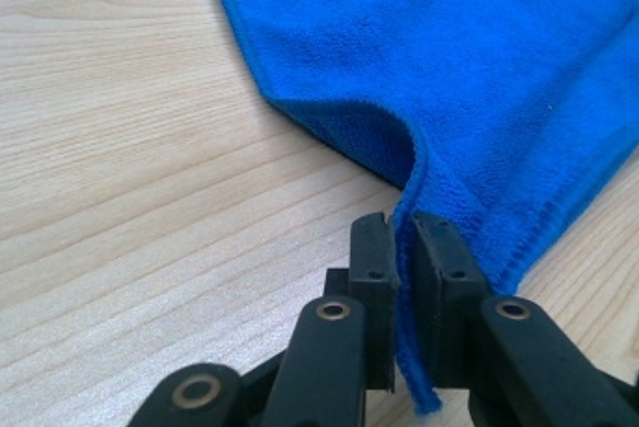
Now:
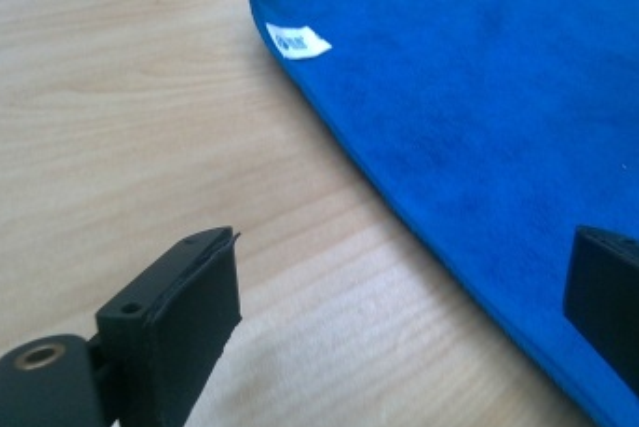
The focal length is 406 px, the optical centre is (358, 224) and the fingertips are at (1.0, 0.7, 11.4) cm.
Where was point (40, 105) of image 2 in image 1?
out of view
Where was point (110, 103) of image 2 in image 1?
[68, 29]
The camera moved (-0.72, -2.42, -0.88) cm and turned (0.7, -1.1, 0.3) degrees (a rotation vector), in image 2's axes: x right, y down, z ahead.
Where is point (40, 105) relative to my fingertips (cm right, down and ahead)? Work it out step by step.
Match in image 1: out of view, so can't triangulate
Estimated depth ≈ 17.1 cm
Right of the camera ≈ -13.6 cm
Down from the camera ≈ -5.1 cm
Offset = (right, down, depth) - fingertips = (-13.6, -5.1, 17.1) - (1.0, 0.7, 11.4) = (-14.6, -5.8, 5.7) cm
Between the fingers? no
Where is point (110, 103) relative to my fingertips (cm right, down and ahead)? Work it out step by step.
Match in image 1: (68, 29)
Lens distortion: small
Without the rotation = (68, 29) rotated by (-0.7, 1.1, -0.3) degrees = (80, 39)
Shift in y = 39 - 103 = -64 px
Pixels from centre = 39 - 224 = -185 px
Depth = (focal length * move down - pixels from centre * move ahead) / shift = (406 * (-2.42) - (-185) * (-0.88)) / (-64) = (-982.52 - 162.8) / (-64) = -1145.32 / (-64) = 17.9 cm
Right of the camera = (x - centre x) * depth / focal length = (110 - 358) * 17.9 / 406 = -10.9 cm
Down from the camera = (y - centre y) * depth / focal length = (103 - 224) * 17.9 / 406 = -5.3 cm
Offset = (right, down, depth) - fingertips = (-10.9, -5.3, 17.9) - (1.0, 0.7, 11.4) = (-11.9, -6.0, 6.5) cm
Between the fingers? no
